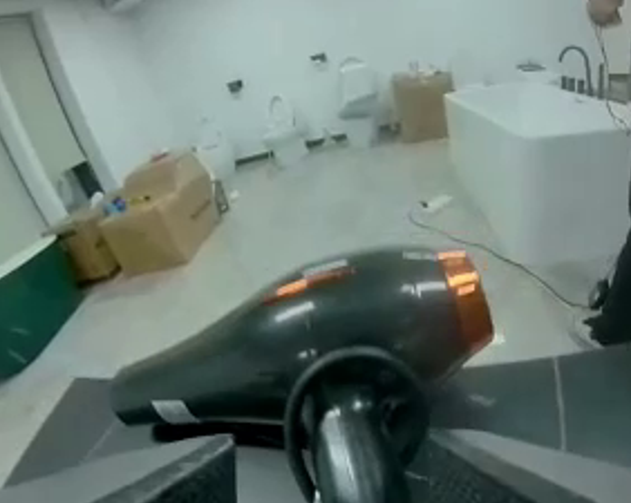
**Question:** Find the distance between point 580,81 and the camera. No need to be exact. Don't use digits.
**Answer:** five feet

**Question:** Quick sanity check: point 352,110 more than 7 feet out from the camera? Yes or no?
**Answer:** yes

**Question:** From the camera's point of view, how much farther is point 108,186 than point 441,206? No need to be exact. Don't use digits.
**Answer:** five feet

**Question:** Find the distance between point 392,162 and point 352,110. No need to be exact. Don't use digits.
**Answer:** four feet

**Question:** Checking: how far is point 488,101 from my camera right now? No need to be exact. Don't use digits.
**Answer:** six feet

